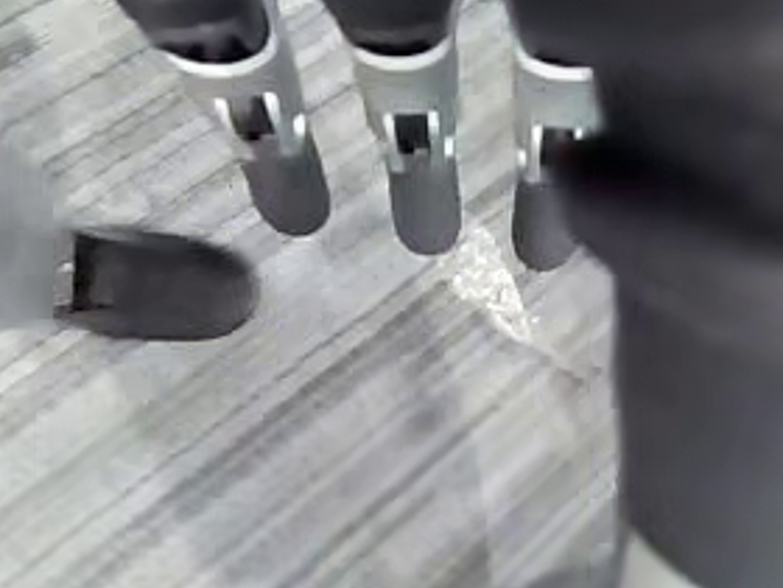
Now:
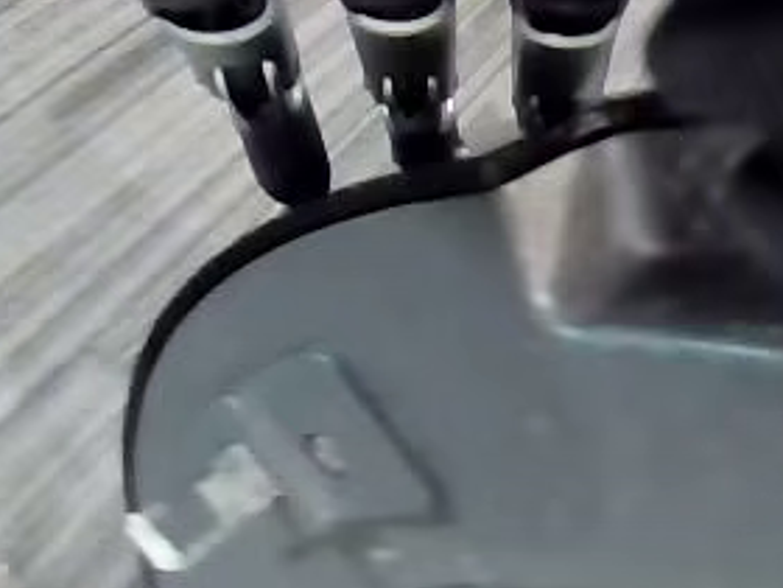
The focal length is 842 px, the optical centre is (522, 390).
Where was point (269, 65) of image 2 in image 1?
on the gripper
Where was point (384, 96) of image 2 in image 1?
on the gripper
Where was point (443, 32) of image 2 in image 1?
on the gripper
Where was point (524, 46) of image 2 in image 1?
on the gripper
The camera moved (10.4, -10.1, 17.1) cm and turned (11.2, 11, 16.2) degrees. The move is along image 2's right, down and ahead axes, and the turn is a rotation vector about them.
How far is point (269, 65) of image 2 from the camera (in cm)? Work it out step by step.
Same point in image 1: it moves with the camera, so can't triangulate
Depth ≈ 13.5 cm
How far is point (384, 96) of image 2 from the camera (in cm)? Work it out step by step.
Same point in image 1: it moves with the camera, so can't triangulate
Depth ≈ 15.7 cm
